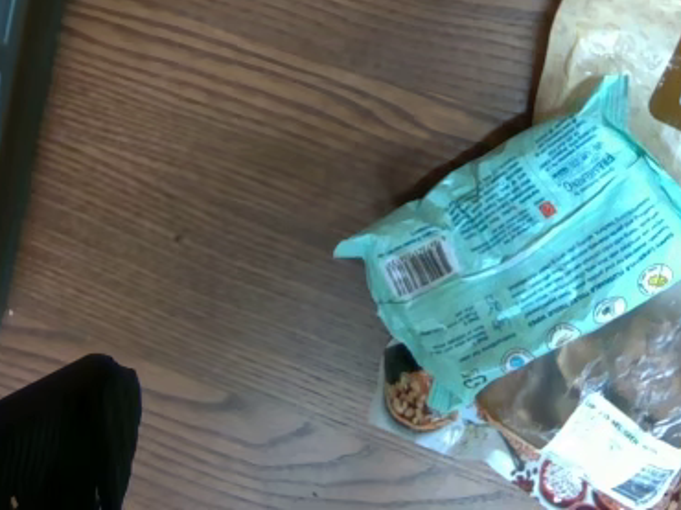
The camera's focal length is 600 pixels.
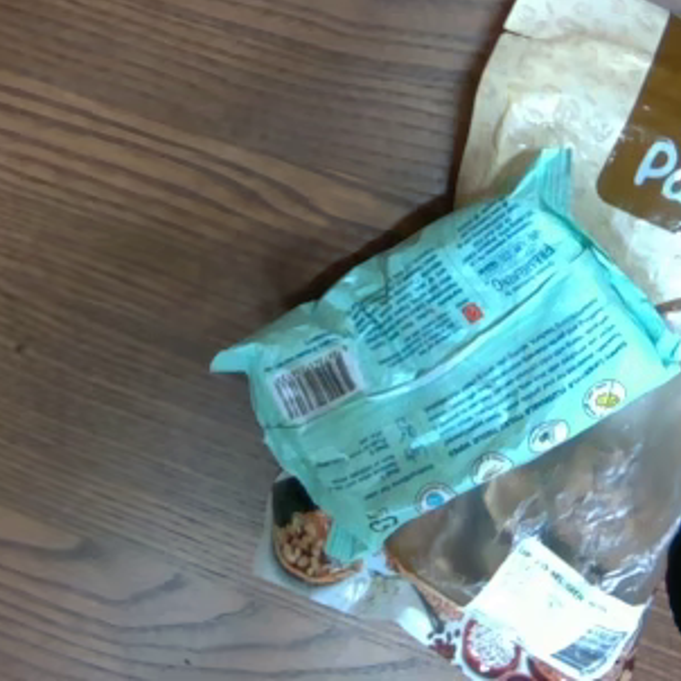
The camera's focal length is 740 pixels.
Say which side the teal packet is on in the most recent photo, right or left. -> Right
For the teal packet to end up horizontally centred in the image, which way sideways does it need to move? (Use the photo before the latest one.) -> Left
